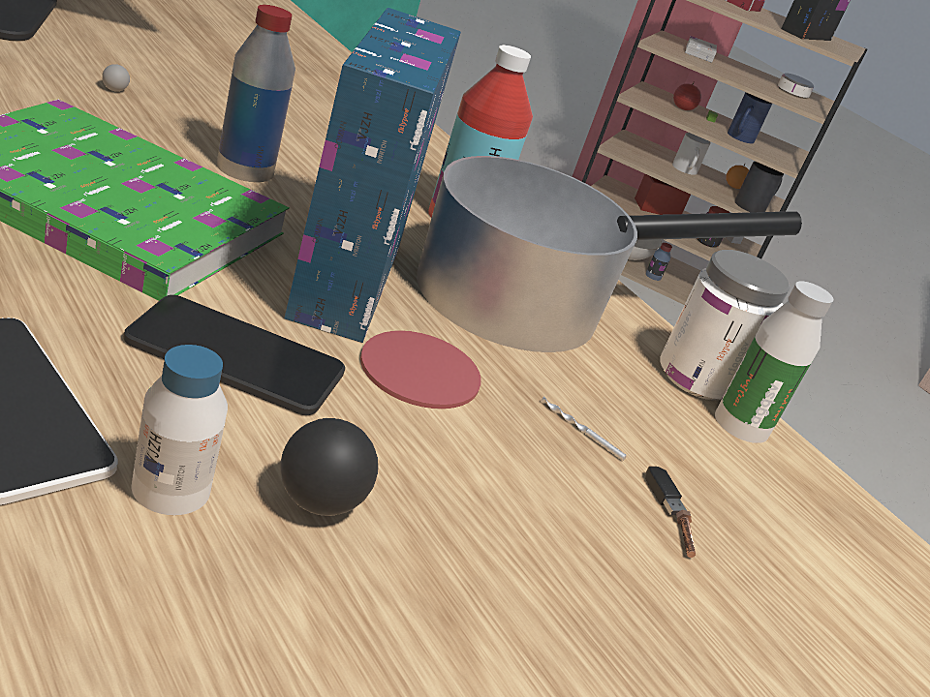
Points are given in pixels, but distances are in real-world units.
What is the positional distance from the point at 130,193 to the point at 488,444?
0.353 m

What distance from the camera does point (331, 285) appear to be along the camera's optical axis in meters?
0.736

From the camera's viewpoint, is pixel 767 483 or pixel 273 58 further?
pixel 273 58

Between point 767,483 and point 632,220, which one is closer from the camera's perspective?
point 767,483

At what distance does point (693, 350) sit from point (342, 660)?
426 mm

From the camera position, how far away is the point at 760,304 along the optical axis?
787 mm

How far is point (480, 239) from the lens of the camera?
78.1 centimetres

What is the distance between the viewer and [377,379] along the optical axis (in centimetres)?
71.8

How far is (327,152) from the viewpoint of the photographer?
68.4 centimetres

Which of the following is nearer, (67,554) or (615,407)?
(67,554)

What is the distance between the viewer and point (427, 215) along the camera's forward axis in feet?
3.221

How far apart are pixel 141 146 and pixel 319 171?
25.7cm

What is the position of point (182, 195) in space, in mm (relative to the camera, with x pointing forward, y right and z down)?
(817, -230, -125)

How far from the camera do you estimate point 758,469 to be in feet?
2.533

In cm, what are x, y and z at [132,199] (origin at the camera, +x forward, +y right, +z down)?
(78.7, -26.0, -11.6)

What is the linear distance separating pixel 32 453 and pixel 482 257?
0.365 metres

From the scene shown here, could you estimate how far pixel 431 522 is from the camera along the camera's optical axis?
61.6 centimetres
